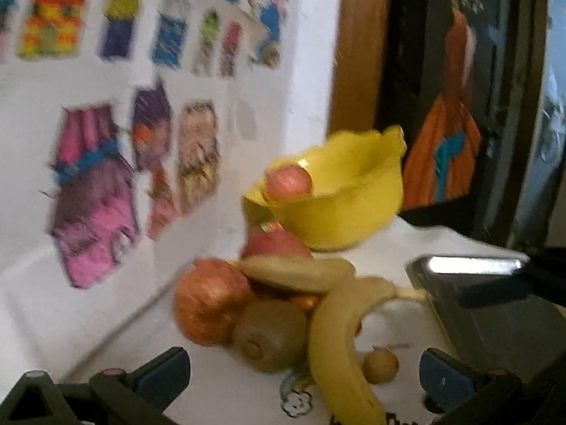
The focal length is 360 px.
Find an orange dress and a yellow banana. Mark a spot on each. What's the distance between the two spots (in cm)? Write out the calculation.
Orange dress: at (448, 118), depth ~ 96.5 cm
Yellow banana: at (316, 275), depth ~ 29.9 cm
Difference in the image plane ~ 62.0 cm
Depth difference = 96.5 - 29.9 = 66.6 cm
Straight-line distance = sqrt(difference in the image plane**2 + depth difference**2) = sqrt(62.0**2 + 66.6**2) = 91.0 cm
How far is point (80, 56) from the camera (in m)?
0.147
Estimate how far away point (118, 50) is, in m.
0.174
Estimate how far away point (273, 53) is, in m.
0.440
